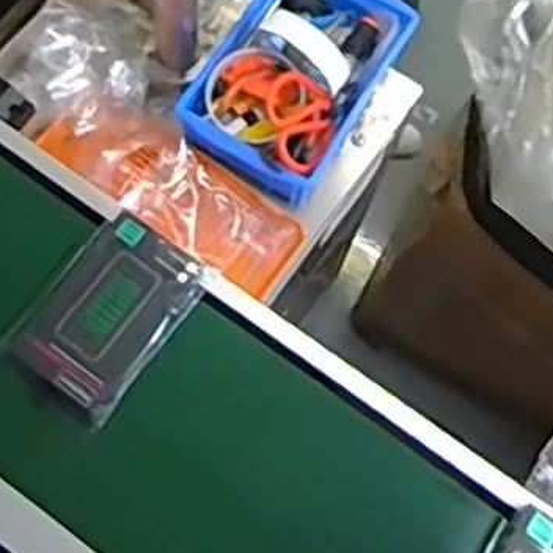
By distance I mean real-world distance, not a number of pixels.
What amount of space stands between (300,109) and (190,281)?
189 mm

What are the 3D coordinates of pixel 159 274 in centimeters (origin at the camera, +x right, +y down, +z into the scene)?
(-8.6, -0.3, 71.8)

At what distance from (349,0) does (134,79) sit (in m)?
0.20

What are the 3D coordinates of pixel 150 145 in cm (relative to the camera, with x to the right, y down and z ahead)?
(-11.0, -11.4, 83.7)

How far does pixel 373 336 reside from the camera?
4.952 ft

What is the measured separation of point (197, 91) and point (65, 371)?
264mm

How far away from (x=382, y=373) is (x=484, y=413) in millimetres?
177

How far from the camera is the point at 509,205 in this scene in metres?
1.03

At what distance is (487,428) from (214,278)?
2.455 ft

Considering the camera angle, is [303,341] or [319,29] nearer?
[303,341]

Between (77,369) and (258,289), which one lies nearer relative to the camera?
(77,369)

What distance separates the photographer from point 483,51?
1.02 metres

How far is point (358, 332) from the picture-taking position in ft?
5.01

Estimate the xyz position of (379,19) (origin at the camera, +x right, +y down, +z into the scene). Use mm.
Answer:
(91, -227, 849)

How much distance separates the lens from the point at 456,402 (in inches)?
55.41

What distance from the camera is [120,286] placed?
71.2cm

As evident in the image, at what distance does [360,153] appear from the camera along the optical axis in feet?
2.84

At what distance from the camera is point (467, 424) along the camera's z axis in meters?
1.39

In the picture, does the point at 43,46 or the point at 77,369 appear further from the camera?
the point at 43,46

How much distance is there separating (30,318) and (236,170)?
22.0 centimetres

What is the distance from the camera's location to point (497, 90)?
1.02 meters
